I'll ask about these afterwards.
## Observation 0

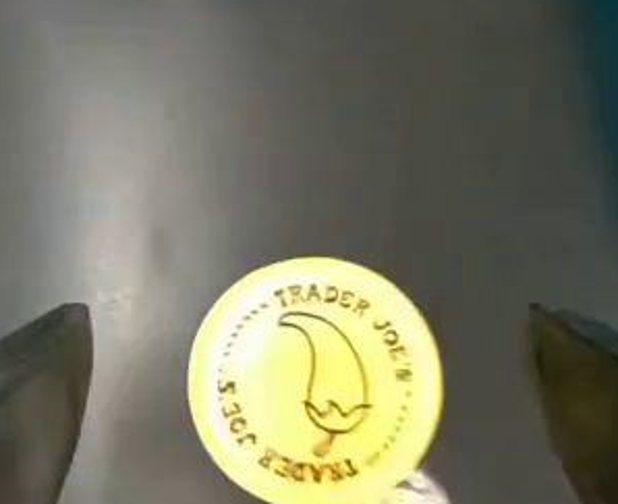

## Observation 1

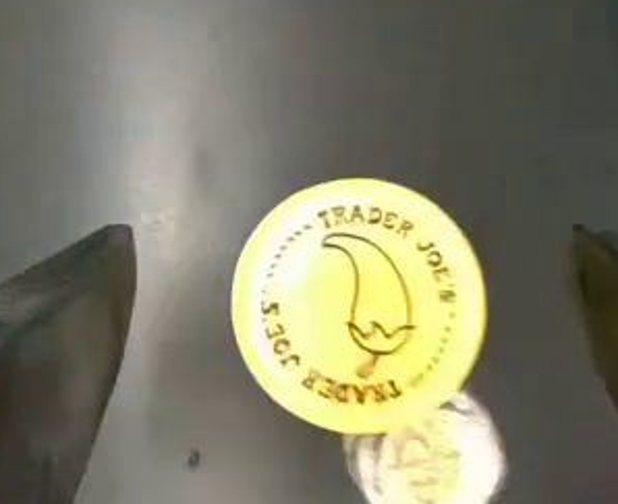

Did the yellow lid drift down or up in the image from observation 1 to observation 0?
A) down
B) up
A)
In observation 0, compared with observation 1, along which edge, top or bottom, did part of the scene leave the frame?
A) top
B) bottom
B)
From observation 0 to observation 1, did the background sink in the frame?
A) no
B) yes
A)
